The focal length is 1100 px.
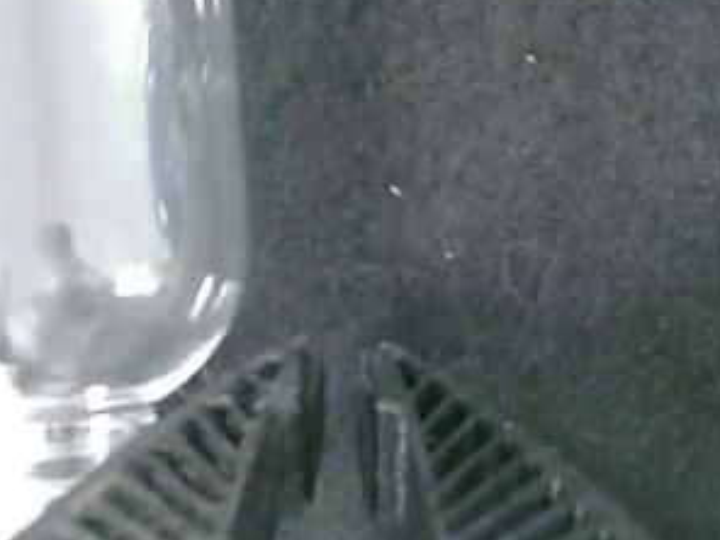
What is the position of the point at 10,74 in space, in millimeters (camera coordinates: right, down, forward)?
(-39, -22, 124)

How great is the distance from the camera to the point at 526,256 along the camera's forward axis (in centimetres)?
14.4

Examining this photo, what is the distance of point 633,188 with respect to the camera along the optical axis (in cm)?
14.1

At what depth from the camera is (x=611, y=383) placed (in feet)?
0.470

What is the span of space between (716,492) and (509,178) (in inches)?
1.89

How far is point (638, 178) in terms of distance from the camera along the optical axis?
14.1 cm

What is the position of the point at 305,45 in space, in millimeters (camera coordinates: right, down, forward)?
(-7, -30, 147)

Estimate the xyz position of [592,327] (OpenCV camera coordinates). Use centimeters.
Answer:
(3.0, 0.7, 14.3)

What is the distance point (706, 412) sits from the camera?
142 mm

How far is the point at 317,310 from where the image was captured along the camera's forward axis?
0.149 m

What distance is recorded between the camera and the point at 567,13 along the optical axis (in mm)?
142

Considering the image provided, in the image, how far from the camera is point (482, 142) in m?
0.144

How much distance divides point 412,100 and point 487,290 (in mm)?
27

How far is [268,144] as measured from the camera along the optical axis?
0.148m

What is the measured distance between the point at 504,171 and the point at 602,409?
0.033 metres

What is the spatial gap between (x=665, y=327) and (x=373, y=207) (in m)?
0.041

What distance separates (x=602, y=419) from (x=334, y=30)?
62 millimetres

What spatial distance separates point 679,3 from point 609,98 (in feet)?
0.050
